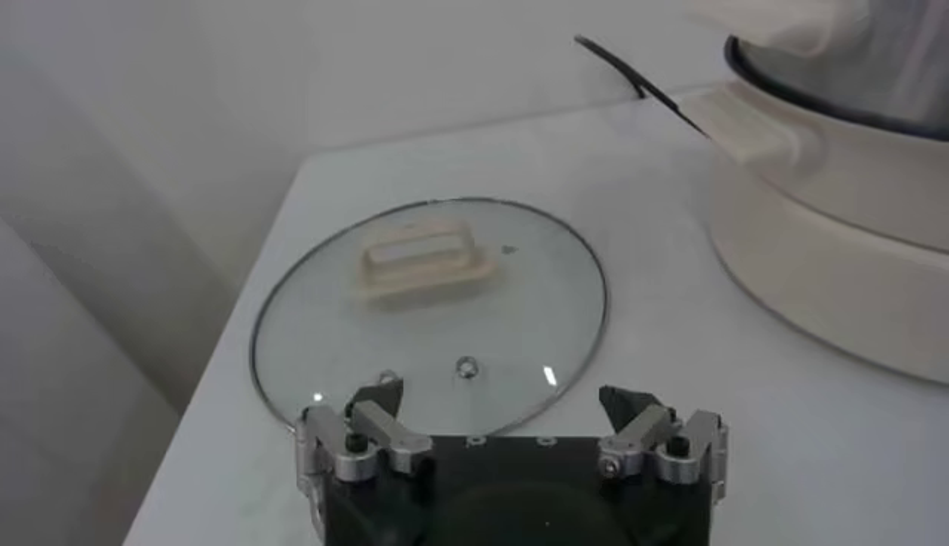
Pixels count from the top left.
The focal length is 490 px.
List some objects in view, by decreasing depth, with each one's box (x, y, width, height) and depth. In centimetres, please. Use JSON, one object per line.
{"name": "black power cord", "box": [574, 34, 130, 101], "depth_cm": 47.7}
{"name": "glass pot lid", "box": [251, 197, 358, 238], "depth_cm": 36.6}
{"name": "cream electric cooker", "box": [681, 0, 268, 383], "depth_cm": 23.5}

